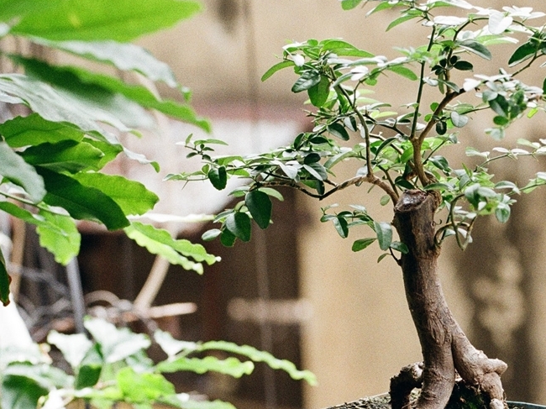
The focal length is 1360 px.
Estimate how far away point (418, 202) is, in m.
0.785
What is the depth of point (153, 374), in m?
1.038
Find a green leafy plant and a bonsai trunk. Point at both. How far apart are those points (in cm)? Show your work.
Green leafy plant: at (425, 157), depth ≈ 81.6 cm
Bonsai trunk: at (438, 333), depth ≈ 81.0 cm
Offset in the image plane ≈ 10.6 cm
Depth offset = 81.6 - 81.0 = 0.6 cm
Straight-line distance = √(offset in the image plane² + depth offset²) = √(10.6² + 0.6²) = 10.6 cm
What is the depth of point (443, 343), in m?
0.811
